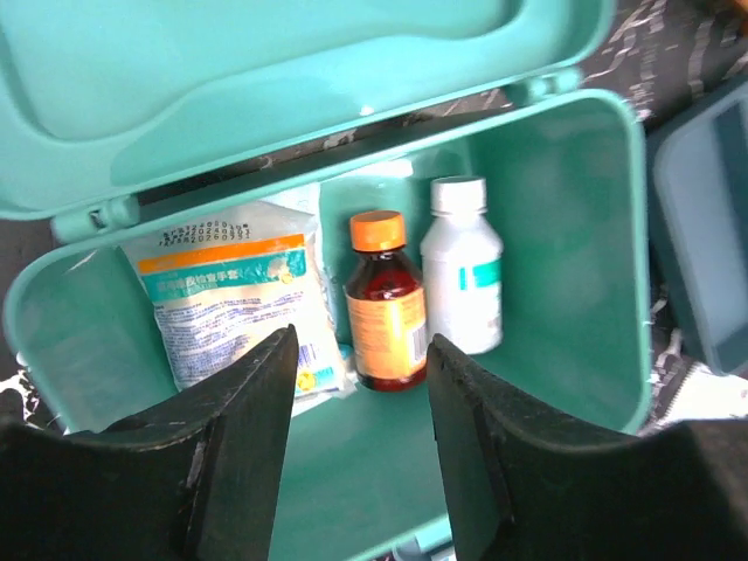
Q1. Which side of the white bottle at (x=461, y=246) are the gripper jaws on in the image, right or left?
A) right B) left
A1. B

Q2. Can you tell if your hand is to the left of the white packet at (x=231, y=275)?
A) No B) Yes
A2. A

Q3. Consider the orange cap at (x=378, y=230). Is the white packet at (x=231, y=275) to its right or its left in the image?
A) right B) left
A3. B

